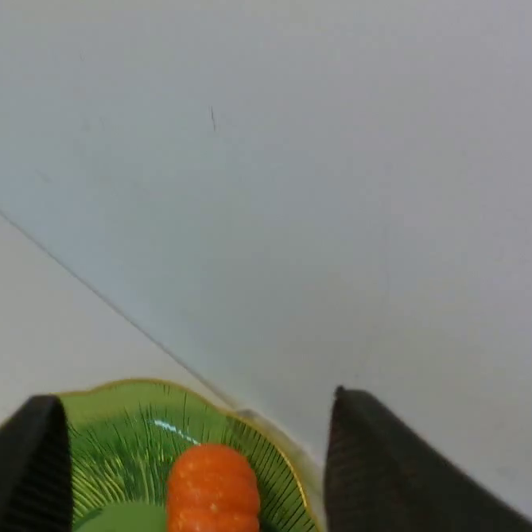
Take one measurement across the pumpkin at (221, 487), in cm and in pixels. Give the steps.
Actual size ≈ 5.3 cm
Opposite edges: (168, 487), (257, 487)
Apparent size = 257 - 168 = 89 px
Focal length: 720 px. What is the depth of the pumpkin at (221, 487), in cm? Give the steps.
Distance from the camera = focal length · actual size / apparent size = 720 · 5.3 / 89 = 42.9 cm
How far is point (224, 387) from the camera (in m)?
0.499
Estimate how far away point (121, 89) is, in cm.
38.0
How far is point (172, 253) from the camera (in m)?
0.449
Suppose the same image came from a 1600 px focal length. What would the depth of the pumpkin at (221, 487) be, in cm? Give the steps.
Distance from the camera = focal length · actual size / apparent size = 1600 · 5.3 / 89 = 95.3 cm
